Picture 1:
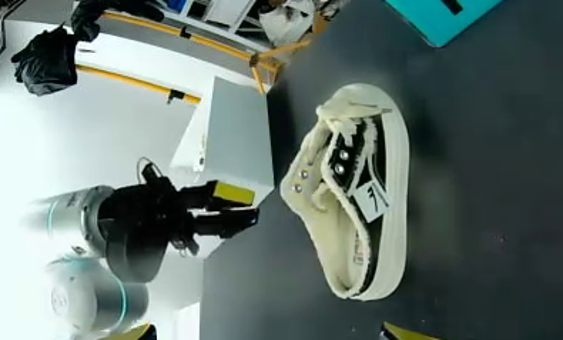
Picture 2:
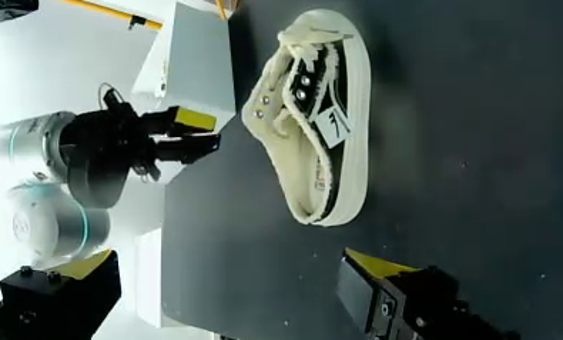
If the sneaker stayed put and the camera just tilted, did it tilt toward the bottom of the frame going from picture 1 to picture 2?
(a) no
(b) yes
b
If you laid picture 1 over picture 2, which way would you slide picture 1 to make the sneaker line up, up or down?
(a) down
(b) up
b
